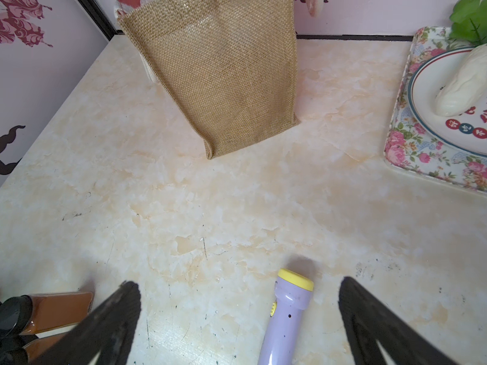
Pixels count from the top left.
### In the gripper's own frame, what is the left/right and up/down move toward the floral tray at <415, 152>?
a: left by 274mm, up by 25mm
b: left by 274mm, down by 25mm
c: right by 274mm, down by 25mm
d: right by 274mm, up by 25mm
c

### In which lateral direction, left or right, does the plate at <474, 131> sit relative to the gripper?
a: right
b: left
a

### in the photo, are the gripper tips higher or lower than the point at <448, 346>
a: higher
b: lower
a

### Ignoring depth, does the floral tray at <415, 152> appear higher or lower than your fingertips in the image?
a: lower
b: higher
b

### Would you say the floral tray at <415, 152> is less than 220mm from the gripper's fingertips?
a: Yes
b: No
b

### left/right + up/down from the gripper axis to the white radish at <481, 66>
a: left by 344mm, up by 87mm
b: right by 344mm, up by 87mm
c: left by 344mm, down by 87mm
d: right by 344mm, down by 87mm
b

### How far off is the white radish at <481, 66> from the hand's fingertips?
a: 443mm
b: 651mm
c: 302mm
a

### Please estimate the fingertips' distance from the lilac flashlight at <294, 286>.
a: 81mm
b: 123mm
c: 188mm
c

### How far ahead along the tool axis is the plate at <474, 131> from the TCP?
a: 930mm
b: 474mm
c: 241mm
c

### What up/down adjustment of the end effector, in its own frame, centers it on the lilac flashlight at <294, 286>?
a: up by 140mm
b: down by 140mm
b

